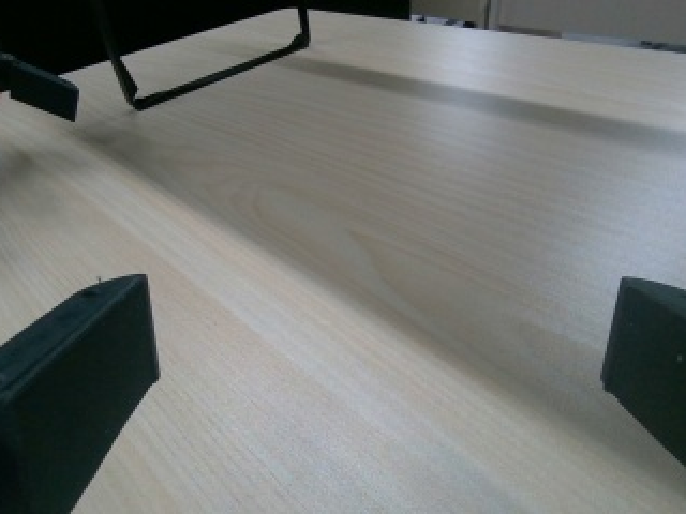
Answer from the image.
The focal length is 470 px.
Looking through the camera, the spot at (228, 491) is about 139 mm away.
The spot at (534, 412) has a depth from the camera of 151 mm.
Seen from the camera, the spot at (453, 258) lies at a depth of 212 mm.
